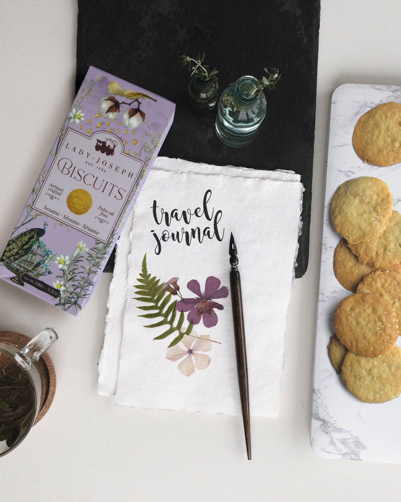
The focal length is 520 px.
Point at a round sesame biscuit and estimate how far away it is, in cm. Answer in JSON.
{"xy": [361, 208], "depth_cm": 45.1}
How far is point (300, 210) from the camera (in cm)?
45.6
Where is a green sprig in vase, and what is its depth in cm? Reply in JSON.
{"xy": [243, 108], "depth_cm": 41.4}
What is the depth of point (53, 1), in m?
0.458
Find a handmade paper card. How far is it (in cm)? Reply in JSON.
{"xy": [199, 292], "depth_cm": 45.5}
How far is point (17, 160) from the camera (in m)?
0.460
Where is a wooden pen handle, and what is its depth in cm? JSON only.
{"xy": [240, 350], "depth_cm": 44.5}
